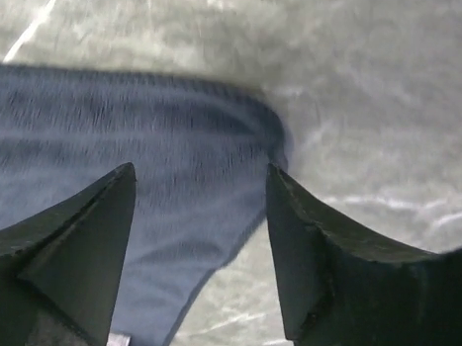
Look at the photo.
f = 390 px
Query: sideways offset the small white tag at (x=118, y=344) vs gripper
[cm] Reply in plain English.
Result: The side offset from the fingertips to the small white tag at (x=118, y=344) works out to 7.2 centimeters left.
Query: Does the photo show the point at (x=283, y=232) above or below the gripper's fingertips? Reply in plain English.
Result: In the photo, the point at (x=283, y=232) is below the gripper's fingertips.
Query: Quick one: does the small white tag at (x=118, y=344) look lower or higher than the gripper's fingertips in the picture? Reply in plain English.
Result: The small white tag at (x=118, y=344) is lower in the picture.
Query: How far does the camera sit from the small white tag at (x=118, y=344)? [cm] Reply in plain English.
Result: Relative to the camera, the small white tag at (x=118, y=344) sits at a depth of 31.9 centimeters.
